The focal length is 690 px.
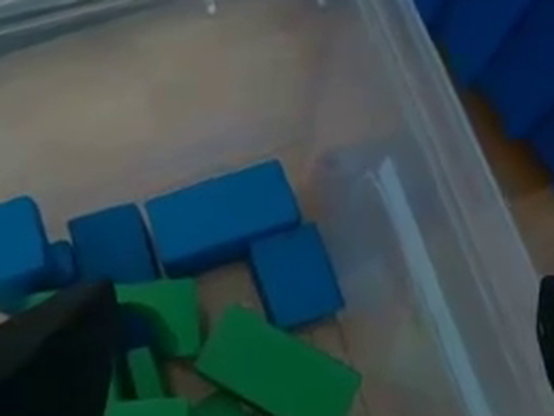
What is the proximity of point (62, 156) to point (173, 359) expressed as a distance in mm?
122

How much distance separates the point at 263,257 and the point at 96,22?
12.4 centimetres

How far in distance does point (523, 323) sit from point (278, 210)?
0.460 ft

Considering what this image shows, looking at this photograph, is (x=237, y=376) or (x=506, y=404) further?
(x=237, y=376)

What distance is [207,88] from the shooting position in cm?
34.2

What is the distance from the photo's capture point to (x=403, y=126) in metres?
0.18

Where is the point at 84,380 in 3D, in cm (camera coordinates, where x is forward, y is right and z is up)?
(9.3, -2.6, -2.3)

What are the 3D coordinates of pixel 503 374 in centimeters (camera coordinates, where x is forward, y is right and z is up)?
(16.0, 5.2, -3.8)

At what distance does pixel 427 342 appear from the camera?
7.57 inches

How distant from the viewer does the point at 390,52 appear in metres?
0.18

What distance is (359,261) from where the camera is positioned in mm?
292

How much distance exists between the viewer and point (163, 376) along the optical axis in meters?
0.26

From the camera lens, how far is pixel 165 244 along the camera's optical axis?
28.0 centimetres

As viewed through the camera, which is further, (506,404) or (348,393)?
(348,393)

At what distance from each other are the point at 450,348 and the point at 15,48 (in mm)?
147

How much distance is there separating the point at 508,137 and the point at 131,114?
0.592ft

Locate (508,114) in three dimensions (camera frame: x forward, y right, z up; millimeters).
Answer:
(305, 102, 42)

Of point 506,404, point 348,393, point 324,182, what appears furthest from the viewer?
point 324,182

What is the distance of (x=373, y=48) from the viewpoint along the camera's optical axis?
0.612ft

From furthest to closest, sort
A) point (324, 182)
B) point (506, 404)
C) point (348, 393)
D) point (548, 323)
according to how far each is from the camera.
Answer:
1. point (324, 182)
2. point (348, 393)
3. point (506, 404)
4. point (548, 323)

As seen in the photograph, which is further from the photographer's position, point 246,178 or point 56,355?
point 246,178

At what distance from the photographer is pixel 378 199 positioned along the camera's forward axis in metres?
0.21

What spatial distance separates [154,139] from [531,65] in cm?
17.3
